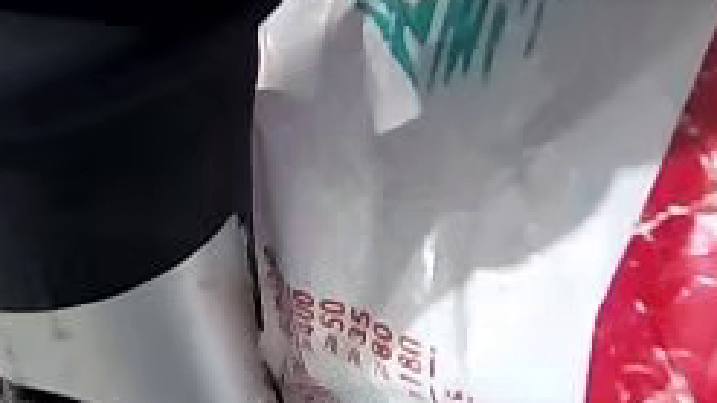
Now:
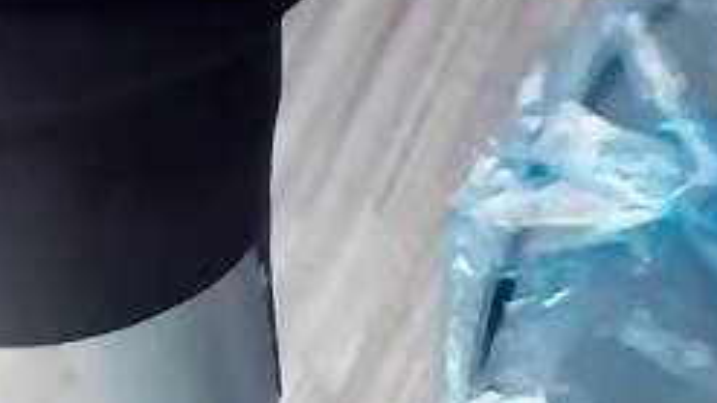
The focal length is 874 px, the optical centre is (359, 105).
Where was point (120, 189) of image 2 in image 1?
on the gripper
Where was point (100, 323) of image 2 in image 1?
on the gripper
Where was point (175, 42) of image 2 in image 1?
on the gripper
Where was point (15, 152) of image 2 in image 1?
on the gripper
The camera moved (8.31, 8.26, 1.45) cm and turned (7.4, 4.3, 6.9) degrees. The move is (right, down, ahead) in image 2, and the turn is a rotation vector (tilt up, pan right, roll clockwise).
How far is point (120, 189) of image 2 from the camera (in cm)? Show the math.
Same point in image 1: it moves with the camera, so can't triangulate
Depth ≈ 6.7 cm
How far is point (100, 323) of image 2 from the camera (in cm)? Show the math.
Same point in image 1: it moves with the camera, so can't triangulate
Depth ≈ 7.4 cm
